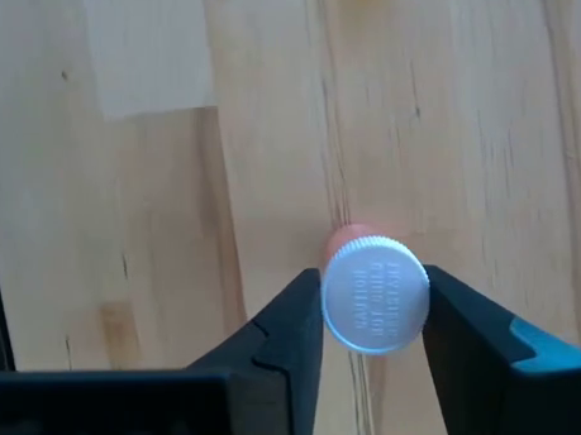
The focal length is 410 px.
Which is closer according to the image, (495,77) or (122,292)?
(495,77)

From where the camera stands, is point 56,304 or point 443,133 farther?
point 56,304

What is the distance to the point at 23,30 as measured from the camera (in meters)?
0.16

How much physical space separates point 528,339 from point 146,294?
0.14 m

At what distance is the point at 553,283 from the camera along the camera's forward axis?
147 mm

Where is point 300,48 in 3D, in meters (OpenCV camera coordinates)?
(0.004, -0.062, 0.149)

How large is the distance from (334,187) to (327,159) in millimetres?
11

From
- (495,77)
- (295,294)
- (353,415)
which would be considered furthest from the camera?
(353,415)

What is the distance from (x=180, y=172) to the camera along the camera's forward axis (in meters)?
0.16

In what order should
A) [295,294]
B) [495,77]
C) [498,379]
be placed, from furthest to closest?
[495,77], [295,294], [498,379]

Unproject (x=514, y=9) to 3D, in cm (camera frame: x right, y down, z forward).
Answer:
(8.1, -7.5, 13.8)

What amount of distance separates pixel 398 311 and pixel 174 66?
0.12 metres

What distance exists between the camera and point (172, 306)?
0.17 meters

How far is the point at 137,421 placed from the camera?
37 mm

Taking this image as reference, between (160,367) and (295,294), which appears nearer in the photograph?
(295,294)

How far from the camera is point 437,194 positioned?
148 mm

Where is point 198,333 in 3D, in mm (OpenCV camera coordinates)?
(-36, 45, 165)

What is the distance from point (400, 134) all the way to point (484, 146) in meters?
0.03

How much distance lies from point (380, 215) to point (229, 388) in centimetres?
12.4

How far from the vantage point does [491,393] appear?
62 mm

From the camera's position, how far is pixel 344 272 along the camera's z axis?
93mm

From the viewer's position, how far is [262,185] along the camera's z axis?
15.6cm

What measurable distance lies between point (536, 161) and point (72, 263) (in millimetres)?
181
